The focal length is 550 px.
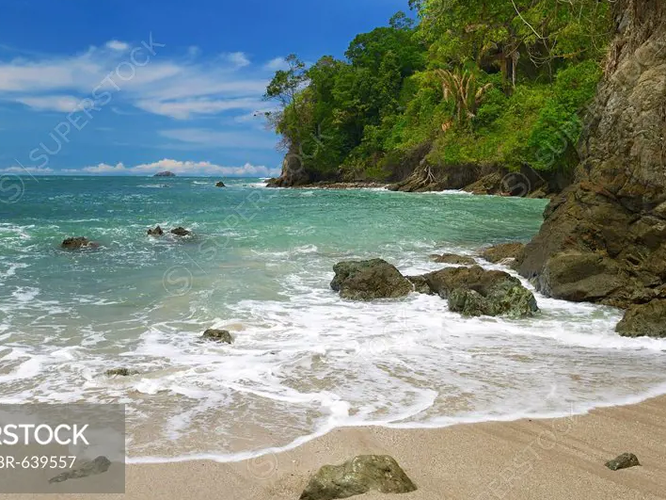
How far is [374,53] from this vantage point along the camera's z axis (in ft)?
207

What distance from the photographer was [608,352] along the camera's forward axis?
265 inches

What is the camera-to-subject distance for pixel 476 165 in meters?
45.6

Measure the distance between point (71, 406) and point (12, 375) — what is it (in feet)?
4.52

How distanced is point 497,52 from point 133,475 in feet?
158

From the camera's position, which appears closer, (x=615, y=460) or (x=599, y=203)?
(x=615, y=460)

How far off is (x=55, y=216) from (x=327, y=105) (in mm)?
39260

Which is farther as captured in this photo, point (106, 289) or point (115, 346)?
point (106, 289)

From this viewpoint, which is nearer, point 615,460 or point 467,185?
point 615,460

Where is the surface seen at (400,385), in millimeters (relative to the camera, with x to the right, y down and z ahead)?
(684, 1373, 5623)

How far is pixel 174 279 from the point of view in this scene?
11794 millimetres

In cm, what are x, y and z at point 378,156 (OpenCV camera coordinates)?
(495, -1014, 5921)

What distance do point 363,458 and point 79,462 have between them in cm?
206

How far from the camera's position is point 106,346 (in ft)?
23.7

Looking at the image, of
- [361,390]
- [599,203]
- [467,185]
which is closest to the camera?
[361,390]

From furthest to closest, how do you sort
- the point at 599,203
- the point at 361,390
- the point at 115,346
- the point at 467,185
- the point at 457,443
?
the point at 467,185, the point at 599,203, the point at 115,346, the point at 361,390, the point at 457,443

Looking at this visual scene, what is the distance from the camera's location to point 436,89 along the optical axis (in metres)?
52.2

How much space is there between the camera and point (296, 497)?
11.3 ft

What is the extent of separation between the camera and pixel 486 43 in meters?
11.2

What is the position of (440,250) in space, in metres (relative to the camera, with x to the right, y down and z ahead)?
(3.09, -0.01, 15.74)

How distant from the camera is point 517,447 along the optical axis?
162 inches

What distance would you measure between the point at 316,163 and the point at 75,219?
39063 millimetres

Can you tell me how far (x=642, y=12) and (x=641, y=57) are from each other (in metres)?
0.74
